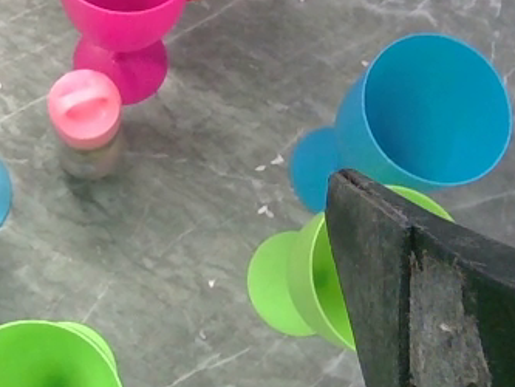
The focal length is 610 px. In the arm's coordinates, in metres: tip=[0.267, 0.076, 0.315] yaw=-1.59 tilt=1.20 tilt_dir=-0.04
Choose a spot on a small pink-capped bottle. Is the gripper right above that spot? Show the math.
Small pink-capped bottle: at (84, 116)
Where the gripper would land: (135, 263)
Gap right in the picture ≈ -0.032 m
Gap up in the picture ≈ 0.070 m
Picture right, in the arm's axes = (cos(yaw), sin(yaw)) = (cos(-1.59), sin(-1.59)) = (-0.019, -1.000)
Picture up, in the arm's axes = (-sin(yaw), cos(yaw)) = (1.000, -0.019)
Move = gap right * picture right + gap up * picture up = -0.032 * (-0.019, -1.000) + 0.070 * (1.000, -0.019) = (0.071, 0.031) m
Target = tip + move = (0.267, 0.076) + (0.071, 0.031) = (0.338, 0.107) m
Length of the move = sqrt(0.071^2 + 0.031^2) = 0.077 m
Lined up (within 0.02 m)? 0.077 >= 0.02, so no
